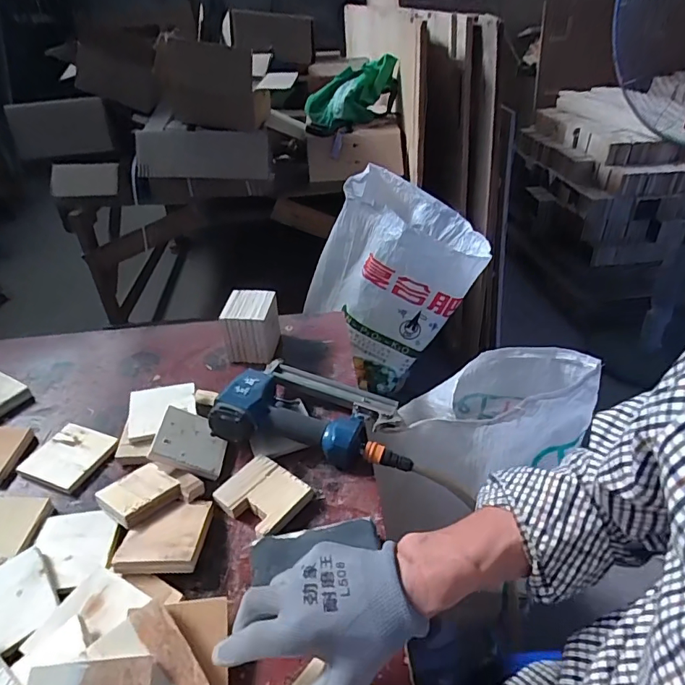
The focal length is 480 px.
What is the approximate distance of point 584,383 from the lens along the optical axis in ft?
2.400

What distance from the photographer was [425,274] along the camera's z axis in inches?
45.17

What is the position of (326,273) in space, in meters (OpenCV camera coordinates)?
(-0.044, -0.194, 1.333)

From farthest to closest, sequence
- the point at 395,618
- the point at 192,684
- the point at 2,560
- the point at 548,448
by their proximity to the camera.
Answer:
1. the point at 548,448
2. the point at 2,560
3. the point at 192,684
4. the point at 395,618

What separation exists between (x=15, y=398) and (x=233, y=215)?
1038mm

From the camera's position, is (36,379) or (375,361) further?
(375,361)

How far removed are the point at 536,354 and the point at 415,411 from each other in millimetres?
242

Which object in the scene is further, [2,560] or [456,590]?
[2,560]

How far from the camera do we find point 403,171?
4.945 feet

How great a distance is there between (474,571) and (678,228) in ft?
6.671

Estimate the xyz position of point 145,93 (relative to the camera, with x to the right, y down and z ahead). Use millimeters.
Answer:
(-535, -677, 1299)

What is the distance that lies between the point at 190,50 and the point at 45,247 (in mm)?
1372

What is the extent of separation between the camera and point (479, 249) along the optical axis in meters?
1.196

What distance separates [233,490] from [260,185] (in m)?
1.101

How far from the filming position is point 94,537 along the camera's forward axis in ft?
1.782

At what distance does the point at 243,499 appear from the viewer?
1.870 ft

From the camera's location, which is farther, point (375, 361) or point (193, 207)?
point (193, 207)

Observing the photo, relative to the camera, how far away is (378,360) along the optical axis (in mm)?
1312

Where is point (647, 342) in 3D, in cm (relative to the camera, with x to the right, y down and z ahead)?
(107.3, 0.0, 168.1)

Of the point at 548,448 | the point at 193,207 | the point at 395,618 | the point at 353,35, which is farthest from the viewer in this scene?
the point at 353,35

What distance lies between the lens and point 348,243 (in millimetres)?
1220

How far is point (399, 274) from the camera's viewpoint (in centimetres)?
116.5

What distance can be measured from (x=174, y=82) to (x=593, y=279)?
64.48 inches
